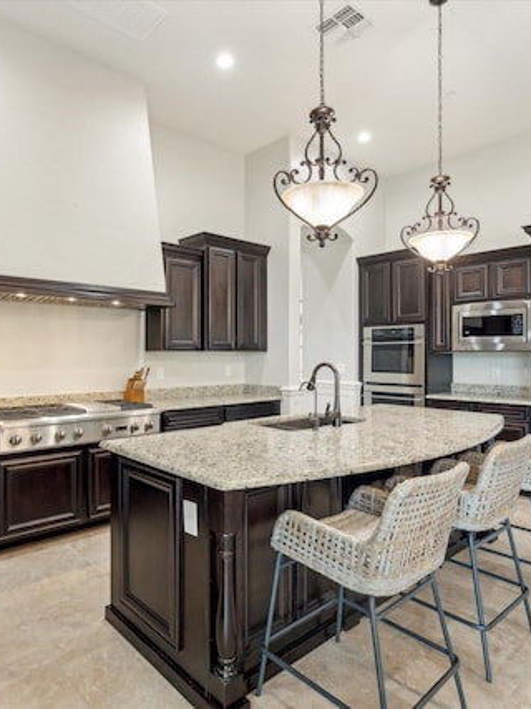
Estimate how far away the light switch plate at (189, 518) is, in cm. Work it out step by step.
Opposite edges: (189, 500), (190, 535)
Real size: about 14.0 cm
Apparent size = sqrt((190 - 189)^2 + (535 - 500)^2) = 35 px
Focal length: about 490 px
Distance from the camera = focal length * real size / apparent size = 490 * 14.0 / 35 = 196.0 cm
